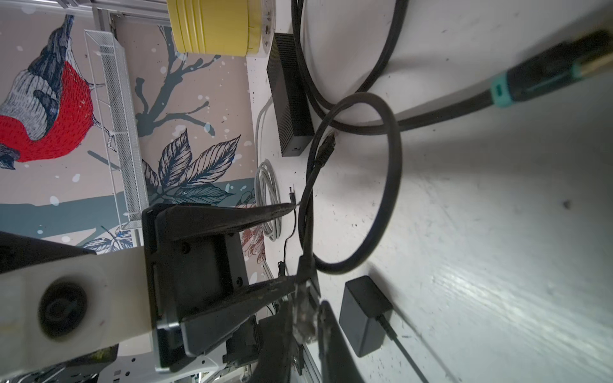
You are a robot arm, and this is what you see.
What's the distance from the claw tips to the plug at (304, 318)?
3 millimeters
